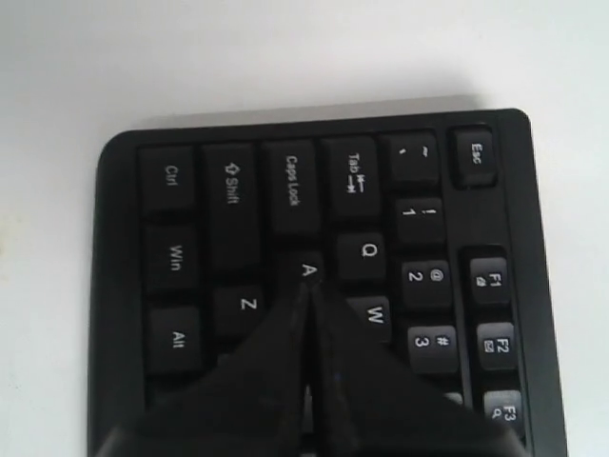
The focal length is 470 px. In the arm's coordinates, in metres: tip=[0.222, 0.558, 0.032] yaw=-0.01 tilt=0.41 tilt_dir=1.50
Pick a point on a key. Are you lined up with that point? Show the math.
Key: at (306, 269)
Where the gripper would land: (302, 314)
Error right in the image ≈ 0.000 m
Error up in the image ≈ 0.016 m
Image right, in the arm's axes = (cos(yaw), sin(yaw)) = (cos(-0.01), sin(-0.01)) = (1.000, -0.010)
Image up, in the arm's axes = (-sin(yaw), cos(yaw)) = (0.010, 1.000)
Move = error right × image right + error up × image up = 0.000 × (1.000, -0.010) + 0.016 × (0.010, 1.000) = (0.000, 0.016) m
Goal = tip + move = (0.222, 0.558) + (0.000, 0.016) = (0.222, 0.574) m
Distance to move = √(0.000² + 0.016²) = 0.016 m
Lined up (within 0.02 m)? 0.016 < 0.02, so yes
